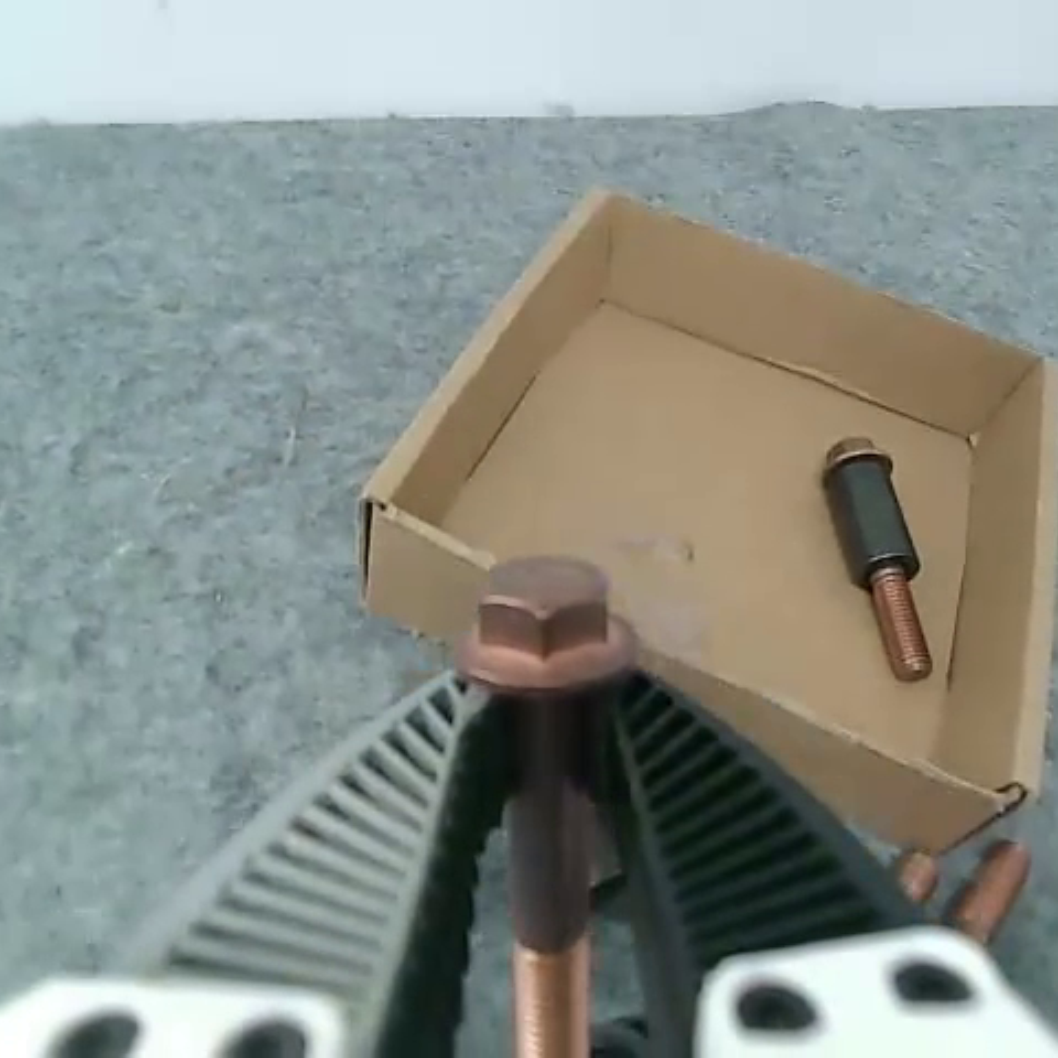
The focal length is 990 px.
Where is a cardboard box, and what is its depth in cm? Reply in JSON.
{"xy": [642, 413], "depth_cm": 31.3}
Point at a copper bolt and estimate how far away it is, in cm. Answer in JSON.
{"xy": [979, 904], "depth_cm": 22.3}
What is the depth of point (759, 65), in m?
0.45
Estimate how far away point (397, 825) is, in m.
0.10
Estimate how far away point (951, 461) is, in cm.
32.4
